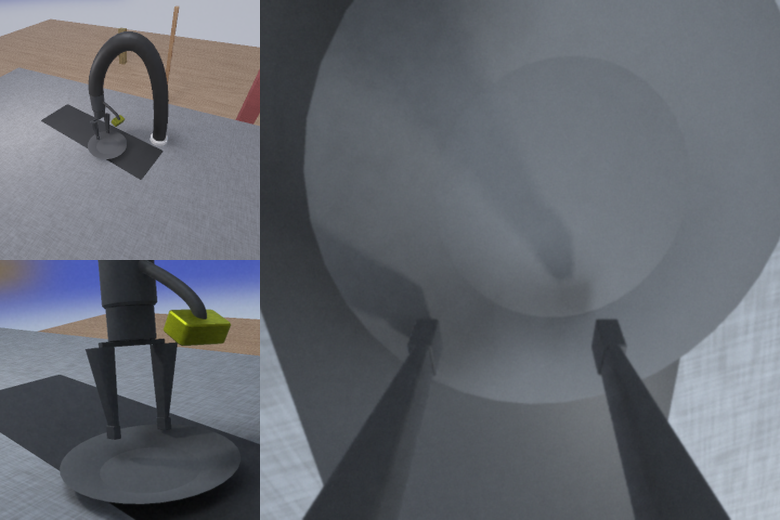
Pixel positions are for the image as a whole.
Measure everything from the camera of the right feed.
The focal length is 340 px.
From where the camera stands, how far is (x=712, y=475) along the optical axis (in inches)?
9.56

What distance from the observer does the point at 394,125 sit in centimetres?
11.9

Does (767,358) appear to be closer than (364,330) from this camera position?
No

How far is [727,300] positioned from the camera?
0.164 m

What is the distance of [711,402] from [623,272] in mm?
121

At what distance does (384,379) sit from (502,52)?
0.506 feet

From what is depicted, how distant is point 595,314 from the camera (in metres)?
0.169

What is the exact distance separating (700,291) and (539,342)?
0.081 metres

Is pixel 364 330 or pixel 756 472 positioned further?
pixel 756 472

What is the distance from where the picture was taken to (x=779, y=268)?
0.598ft

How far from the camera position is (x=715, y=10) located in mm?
118

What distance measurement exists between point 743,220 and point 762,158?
0.088ft

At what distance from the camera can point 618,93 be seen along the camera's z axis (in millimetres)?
132

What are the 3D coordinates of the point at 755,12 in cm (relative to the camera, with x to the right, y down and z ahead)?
(8.2, -8.6, 11.8)

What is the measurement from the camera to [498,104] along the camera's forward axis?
0.128 m

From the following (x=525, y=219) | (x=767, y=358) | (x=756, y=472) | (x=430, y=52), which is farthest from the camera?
(x=756, y=472)

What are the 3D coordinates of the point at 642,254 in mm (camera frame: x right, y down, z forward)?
(58, -2, 161)
